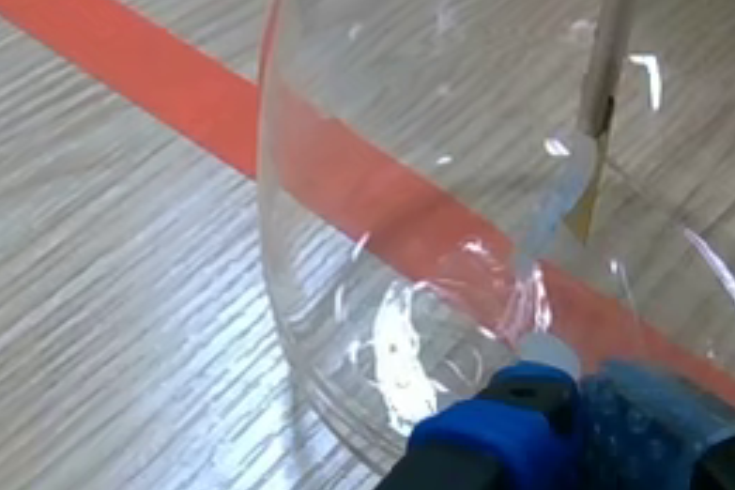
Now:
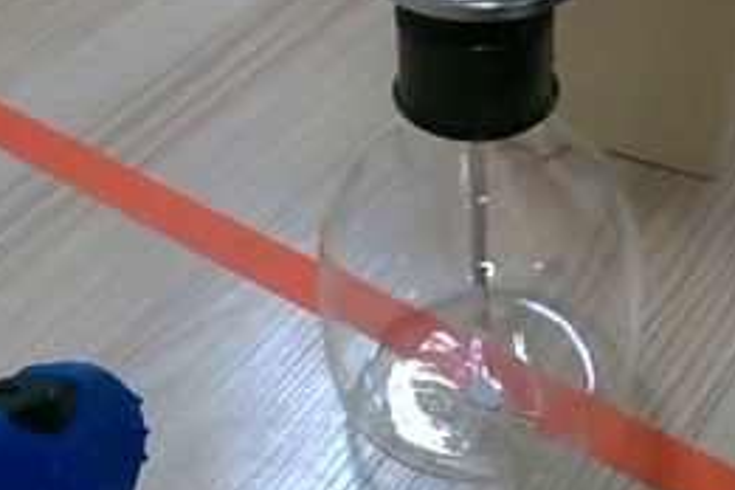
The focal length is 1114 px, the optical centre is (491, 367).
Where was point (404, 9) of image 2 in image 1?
out of view
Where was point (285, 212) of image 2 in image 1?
[227, 12]
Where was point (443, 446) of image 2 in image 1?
hidden
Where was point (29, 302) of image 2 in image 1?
out of view
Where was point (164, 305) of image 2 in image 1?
out of view
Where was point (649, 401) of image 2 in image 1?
out of view
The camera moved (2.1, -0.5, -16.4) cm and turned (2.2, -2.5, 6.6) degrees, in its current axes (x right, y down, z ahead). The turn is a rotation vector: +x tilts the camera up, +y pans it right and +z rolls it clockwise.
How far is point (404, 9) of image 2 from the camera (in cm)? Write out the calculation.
Same point in image 1: out of view, so can't triangulate
Depth: about 24.0 cm
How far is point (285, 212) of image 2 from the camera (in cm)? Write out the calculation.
Same point in image 1: (227, 12)
Lens distortion: small
Corrected for the turn = (227, 12) rotated by (-2.2, 2.5, -6.6) degrees = (245, 91)
Disparity in y = 91 - 212 = -121 px
Pixels from centre = 91 - 367 = -276 px
Depth = (focal length * move down - pixels from centre * move ahead) / disparity = (1114 * (-0.5) - (-276) * (-16.4)) / (-121) = (-557 - 4526.4) / (-121) = -5083.4 / (-121) = 42.0 cm
